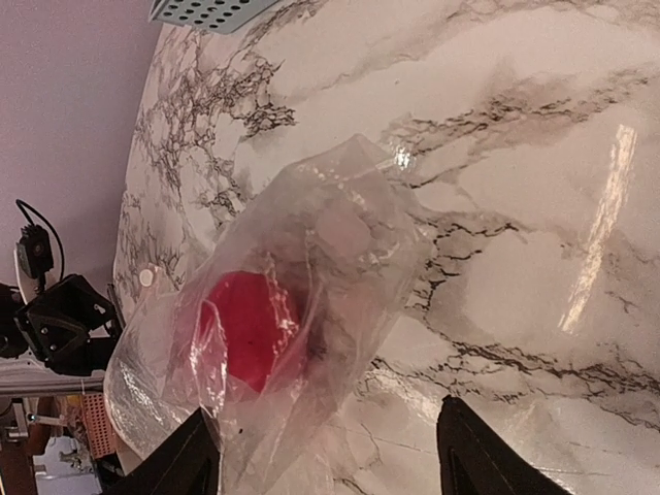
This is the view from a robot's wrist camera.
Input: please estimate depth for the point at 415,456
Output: 141 mm
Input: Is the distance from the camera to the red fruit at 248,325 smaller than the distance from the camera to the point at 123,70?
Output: yes
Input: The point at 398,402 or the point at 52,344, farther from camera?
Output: the point at 52,344
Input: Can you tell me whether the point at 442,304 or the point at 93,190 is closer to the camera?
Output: the point at 442,304
